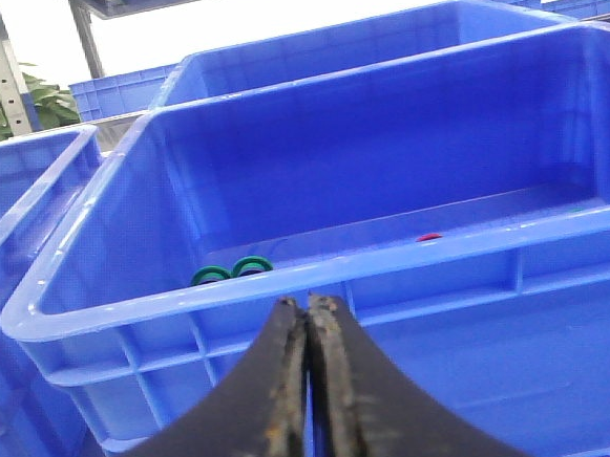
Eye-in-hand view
The distance between the lens and the point at (271, 187) is 515 mm.
Along the camera's viewing axis, the point at (9, 156) is 481 mm out.
With the point at (109, 273) set to zero depth, the point at (475, 214) sits at 214 mm.
The camera depth at the point at (238, 231) is 535 mm.
